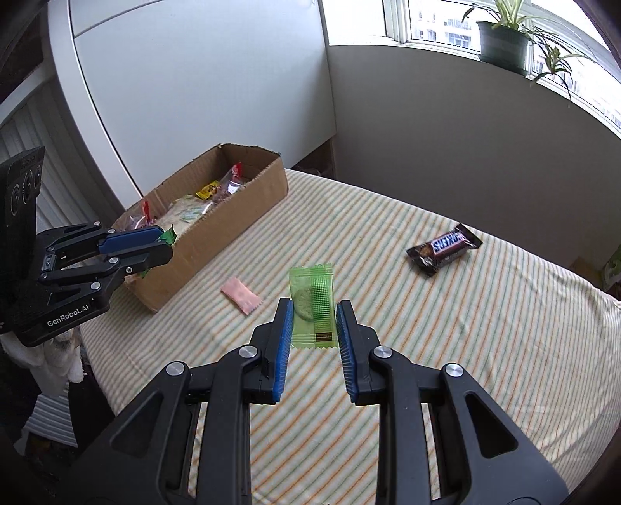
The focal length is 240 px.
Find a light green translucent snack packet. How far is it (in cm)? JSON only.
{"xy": [309, 284], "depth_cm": 12.8}
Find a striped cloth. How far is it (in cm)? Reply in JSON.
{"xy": [503, 323], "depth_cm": 17.2}
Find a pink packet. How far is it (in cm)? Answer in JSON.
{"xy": [247, 300], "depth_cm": 23.8}
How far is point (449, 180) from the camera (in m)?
0.616
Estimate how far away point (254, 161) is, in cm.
35.6
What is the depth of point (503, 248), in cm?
22.6
